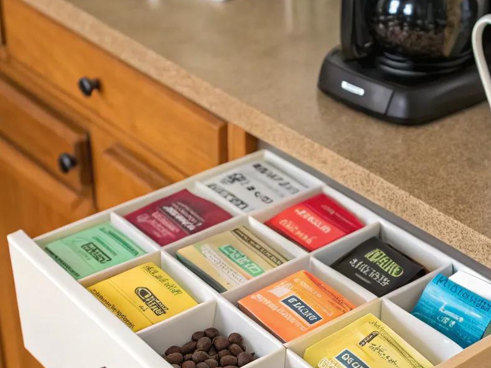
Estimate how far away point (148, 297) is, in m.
1.019
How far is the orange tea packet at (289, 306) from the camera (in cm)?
101.3
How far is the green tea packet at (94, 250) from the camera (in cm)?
110.0
